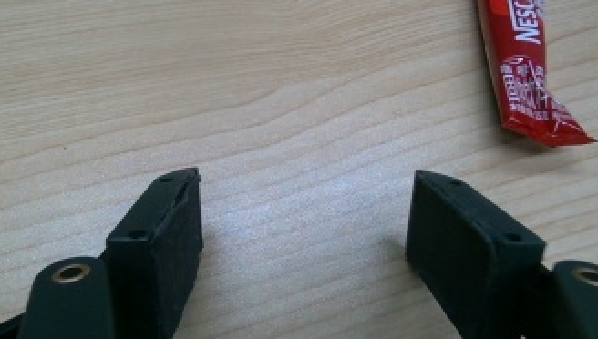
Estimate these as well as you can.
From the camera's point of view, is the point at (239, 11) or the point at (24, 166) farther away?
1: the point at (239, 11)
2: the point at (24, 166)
1: the point at (239, 11)
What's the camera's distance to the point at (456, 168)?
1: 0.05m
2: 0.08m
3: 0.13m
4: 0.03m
3: 0.13m
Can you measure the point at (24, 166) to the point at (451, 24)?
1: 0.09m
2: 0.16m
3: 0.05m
2: 0.16m
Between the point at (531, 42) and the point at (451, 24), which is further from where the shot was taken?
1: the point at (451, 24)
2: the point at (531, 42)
1: the point at (451, 24)
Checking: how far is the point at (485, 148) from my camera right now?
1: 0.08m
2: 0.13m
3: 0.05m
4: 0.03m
2: 0.13m
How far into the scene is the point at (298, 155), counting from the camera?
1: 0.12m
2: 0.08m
1: 0.12m
